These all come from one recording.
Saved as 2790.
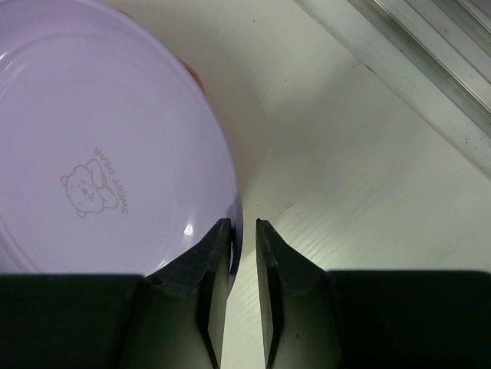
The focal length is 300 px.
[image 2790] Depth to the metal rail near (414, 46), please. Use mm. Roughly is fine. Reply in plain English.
The camera is separated from the metal rail near (414, 46) by 157mm.
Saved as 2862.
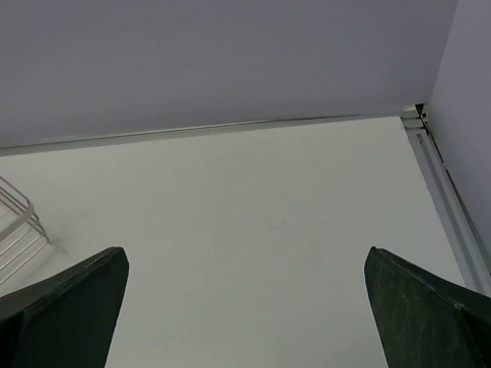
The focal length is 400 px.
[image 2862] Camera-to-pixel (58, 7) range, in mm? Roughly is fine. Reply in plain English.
The camera depth at pixel (58, 7) is 648mm.
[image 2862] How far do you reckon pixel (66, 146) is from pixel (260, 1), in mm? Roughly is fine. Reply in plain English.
Pixel (66, 146) and pixel (260, 1) sit about 495mm from each other.
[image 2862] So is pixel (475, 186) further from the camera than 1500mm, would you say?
nope
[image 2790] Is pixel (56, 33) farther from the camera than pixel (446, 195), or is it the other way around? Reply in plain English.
Of pixel (56, 33) and pixel (446, 195), the camera is farther from pixel (446, 195).
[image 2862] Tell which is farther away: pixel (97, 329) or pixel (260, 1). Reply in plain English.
Seen from the camera, of pixel (97, 329) and pixel (260, 1) the further one is pixel (260, 1).
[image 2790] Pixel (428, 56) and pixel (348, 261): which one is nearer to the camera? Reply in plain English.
Measured from the camera, the closer of pixel (428, 56) and pixel (348, 261) is pixel (428, 56).
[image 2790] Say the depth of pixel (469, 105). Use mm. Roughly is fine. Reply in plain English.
Pixel (469, 105) sits 160mm from the camera.
